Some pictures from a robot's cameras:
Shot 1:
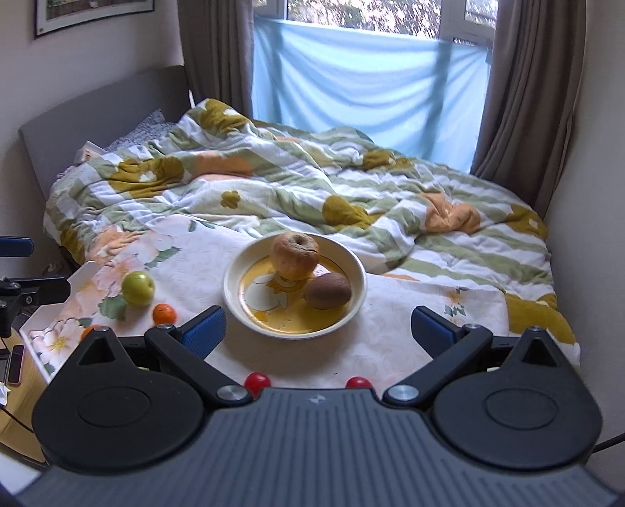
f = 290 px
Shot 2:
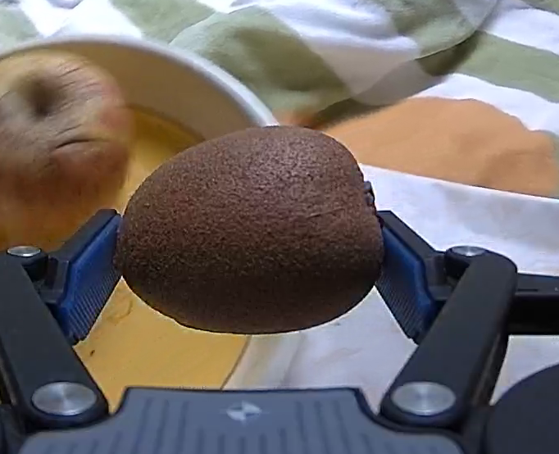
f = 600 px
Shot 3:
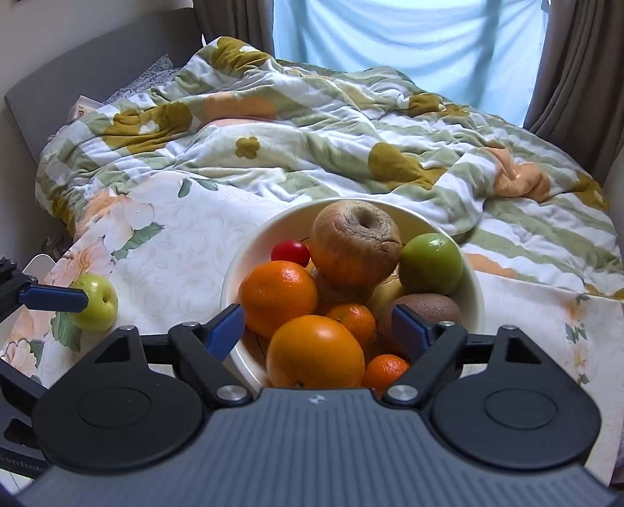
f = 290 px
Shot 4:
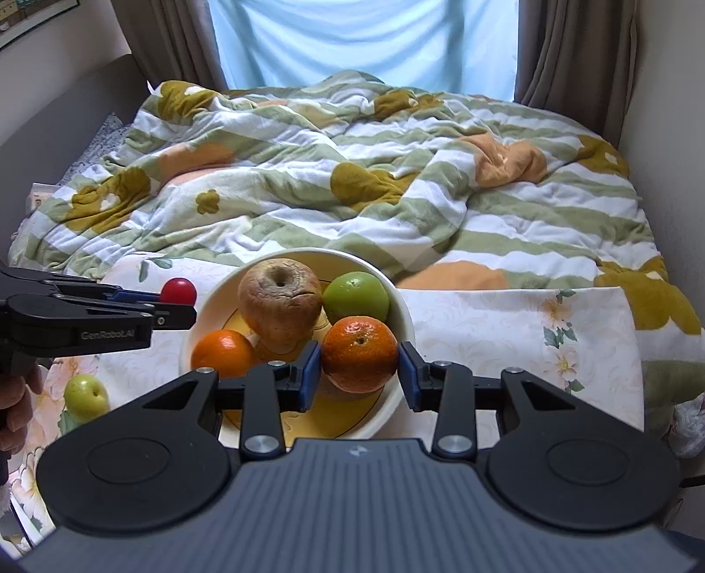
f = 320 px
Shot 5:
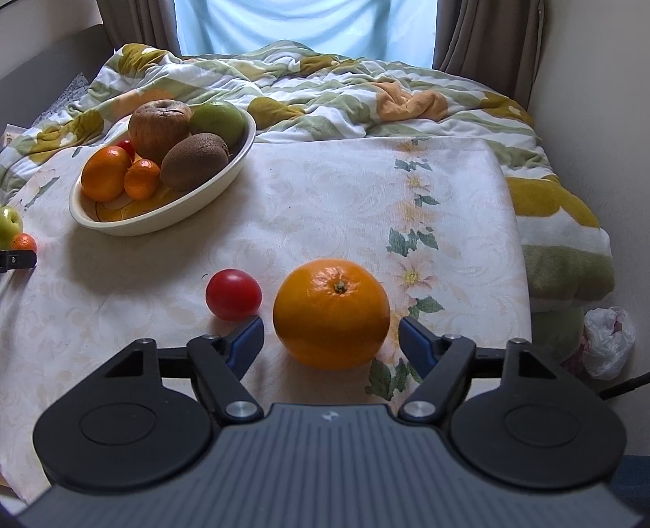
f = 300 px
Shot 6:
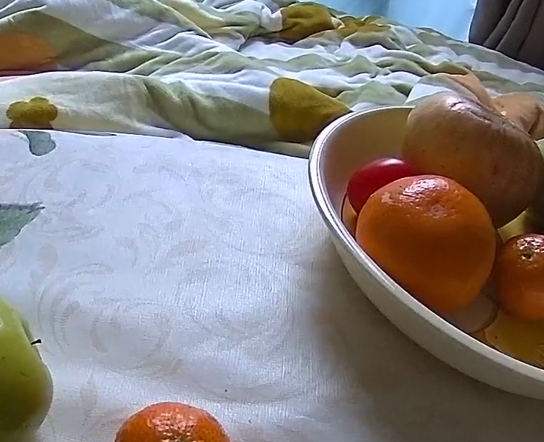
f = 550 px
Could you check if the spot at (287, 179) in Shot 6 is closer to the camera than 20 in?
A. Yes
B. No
A
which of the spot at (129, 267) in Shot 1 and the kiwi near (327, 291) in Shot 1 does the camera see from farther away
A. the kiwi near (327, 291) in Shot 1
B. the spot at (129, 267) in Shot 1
B
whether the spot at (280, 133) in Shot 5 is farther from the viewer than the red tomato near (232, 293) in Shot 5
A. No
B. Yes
B
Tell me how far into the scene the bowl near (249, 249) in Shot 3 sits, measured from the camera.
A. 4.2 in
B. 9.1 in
B
